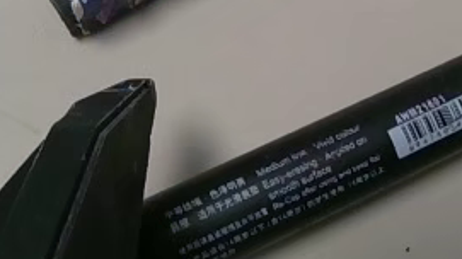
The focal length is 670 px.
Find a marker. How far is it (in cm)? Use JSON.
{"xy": [331, 161], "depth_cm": 13.0}
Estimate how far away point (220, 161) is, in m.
0.136
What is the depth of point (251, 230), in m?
0.126
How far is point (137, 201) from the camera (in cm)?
11.1
